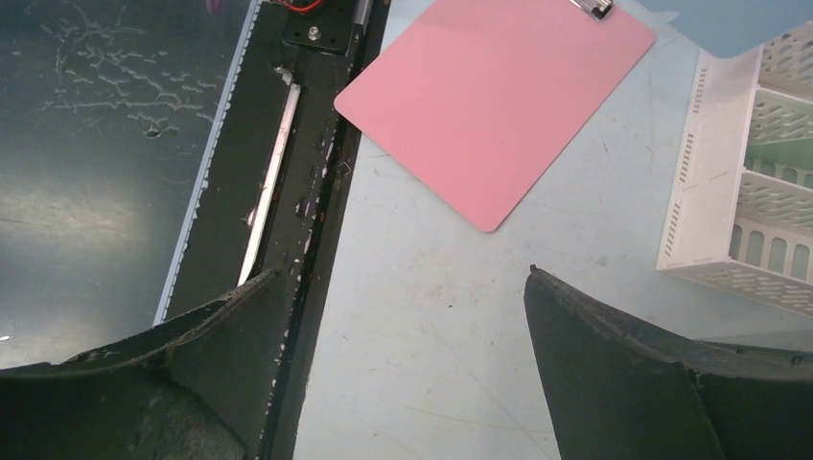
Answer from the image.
**Is the pink board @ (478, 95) left or right of the gripper, and by how much? Tell me briefly.**
77 mm right.

**Is the gripper going to be short of the pink board even after moving 700 mm in the direction it points? True or false?**
false

